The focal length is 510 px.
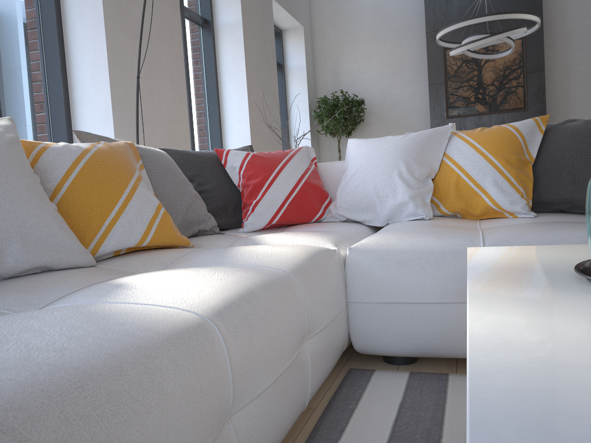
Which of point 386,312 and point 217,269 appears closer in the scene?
point 217,269

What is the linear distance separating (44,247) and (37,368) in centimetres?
77

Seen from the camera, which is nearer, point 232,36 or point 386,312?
point 386,312

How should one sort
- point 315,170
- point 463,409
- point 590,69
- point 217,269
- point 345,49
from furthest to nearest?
point 345,49, point 590,69, point 315,170, point 463,409, point 217,269

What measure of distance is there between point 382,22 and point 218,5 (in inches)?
122

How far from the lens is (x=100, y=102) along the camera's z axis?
3432 mm

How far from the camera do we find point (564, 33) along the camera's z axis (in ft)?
22.8

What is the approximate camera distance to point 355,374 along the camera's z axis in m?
1.60

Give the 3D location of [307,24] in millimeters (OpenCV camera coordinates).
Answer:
(181, -3017, 7835)

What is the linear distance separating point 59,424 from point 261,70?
19.0 ft

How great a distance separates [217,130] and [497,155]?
4029 millimetres

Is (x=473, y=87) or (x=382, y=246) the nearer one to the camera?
(x=382, y=246)

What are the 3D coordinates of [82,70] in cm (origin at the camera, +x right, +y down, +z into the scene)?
(-144, -102, 346)

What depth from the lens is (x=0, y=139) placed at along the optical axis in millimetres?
1304

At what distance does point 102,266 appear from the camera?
4.58 ft

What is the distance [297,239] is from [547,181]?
3.39 ft

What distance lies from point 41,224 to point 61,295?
0.89 ft

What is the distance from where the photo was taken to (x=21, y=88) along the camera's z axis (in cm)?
329

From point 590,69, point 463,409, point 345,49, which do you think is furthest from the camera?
point 345,49

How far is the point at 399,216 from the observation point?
7.04 ft

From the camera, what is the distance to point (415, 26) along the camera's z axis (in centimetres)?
756

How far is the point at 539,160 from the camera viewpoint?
6.76 feet

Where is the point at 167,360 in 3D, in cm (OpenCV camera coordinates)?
(-17, 19, 69)
